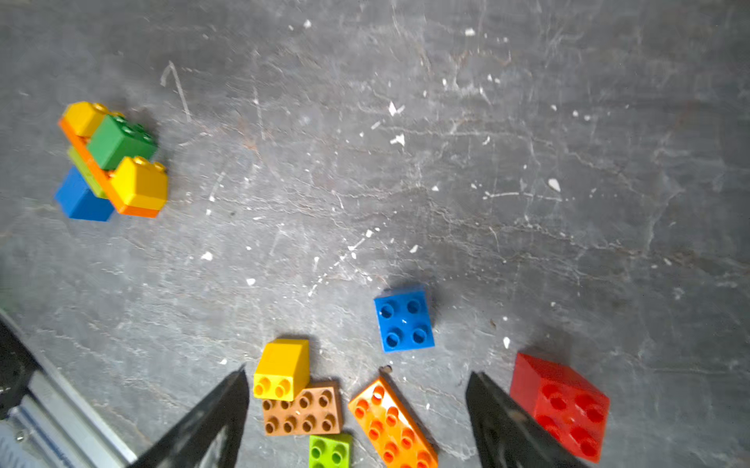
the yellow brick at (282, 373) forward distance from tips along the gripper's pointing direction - 6.6 cm
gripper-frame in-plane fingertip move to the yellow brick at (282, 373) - 5.8 cm to the left and 8.1 cm down
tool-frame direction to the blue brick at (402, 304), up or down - down
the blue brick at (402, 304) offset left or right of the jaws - 2.5 cm to the right
